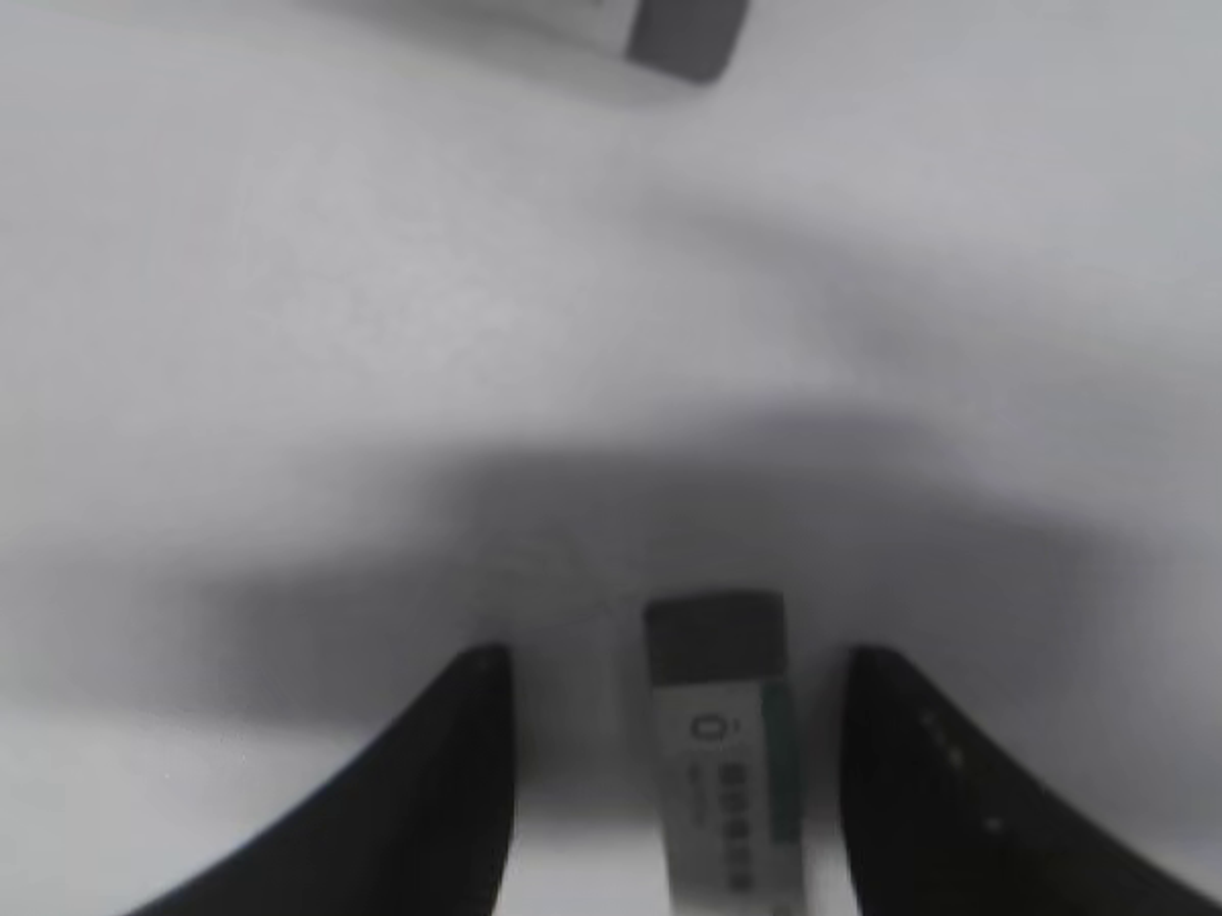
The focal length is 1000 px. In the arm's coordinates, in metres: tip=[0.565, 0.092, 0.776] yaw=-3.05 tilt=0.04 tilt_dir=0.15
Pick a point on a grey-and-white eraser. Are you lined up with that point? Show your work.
Grey-and-white eraser: pixel (725, 806)
Spot straight below the gripper: (673, 718)
Error right in the image ≈ 0.006 m
Error up in the image ≈ -0.006 m
Image right, in the arm's axes = (cos(yaw), sin(yaw)) = (cos(-3.05), sin(-3.05)) = (-0.996, -0.091)
Image up, in the arm's axes = (-sin(yaw), cos(yaw)) = (0.091, -0.996)
Move = error right × image right + error up × image up = 0.006 × (-0.996, -0.091) + (-0.006) × (0.091, -0.996) = (-0.007, 0.005) m
New position = tip + move = (0.565, 0.092) + (-0.007, 0.005) = (0.558, 0.097) m
Length of the move = √((-0.007)² + 0.005²) = 0.009 m
Lined up (within 0.02 m)? 0.009 < 0.02, so yes
